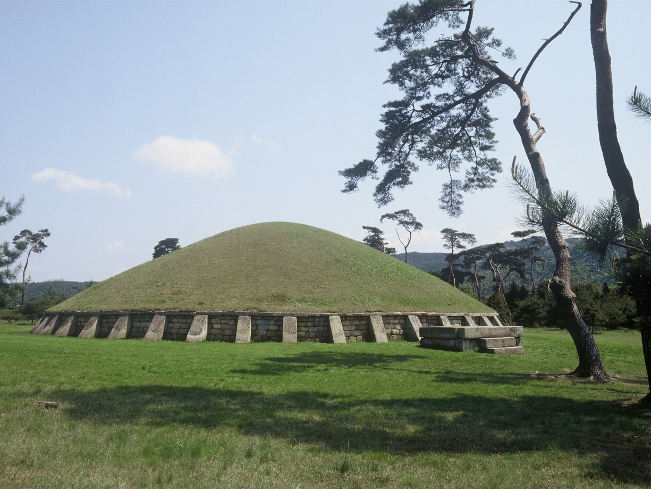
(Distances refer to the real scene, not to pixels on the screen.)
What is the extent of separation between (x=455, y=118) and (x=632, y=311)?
23.4 metres

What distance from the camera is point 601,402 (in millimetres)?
9107

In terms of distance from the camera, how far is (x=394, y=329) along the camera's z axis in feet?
83.0

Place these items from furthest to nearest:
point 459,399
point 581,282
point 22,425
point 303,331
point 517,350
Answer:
point 581,282 → point 303,331 → point 517,350 → point 459,399 → point 22,425

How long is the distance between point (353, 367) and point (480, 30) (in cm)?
1427

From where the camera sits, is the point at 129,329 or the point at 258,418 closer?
the point at 258,418

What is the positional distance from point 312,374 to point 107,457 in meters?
7.75

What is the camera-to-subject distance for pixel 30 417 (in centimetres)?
682

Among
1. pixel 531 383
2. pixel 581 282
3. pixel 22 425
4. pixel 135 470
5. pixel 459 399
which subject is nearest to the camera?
pixel 135 470

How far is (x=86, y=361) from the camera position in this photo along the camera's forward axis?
14.2 m

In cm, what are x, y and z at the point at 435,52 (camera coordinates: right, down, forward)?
(448, -781, 1728)

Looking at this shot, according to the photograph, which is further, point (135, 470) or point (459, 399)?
point (459, 399)

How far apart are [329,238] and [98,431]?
33430mm

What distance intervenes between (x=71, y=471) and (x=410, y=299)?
969 inches

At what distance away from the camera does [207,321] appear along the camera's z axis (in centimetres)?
2408

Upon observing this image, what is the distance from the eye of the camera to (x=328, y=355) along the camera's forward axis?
17623mm

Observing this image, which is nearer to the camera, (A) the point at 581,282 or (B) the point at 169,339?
(B) the point at 169,339

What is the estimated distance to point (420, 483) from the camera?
4.66 meters

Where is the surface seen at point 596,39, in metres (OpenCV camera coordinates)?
(7.94, -6.01, 12.40)

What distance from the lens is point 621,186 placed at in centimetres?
1085

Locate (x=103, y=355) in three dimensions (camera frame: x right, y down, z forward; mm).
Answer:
(-8225, 4128, 15829)

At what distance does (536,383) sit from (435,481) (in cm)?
824

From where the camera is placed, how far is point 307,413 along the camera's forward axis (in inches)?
307
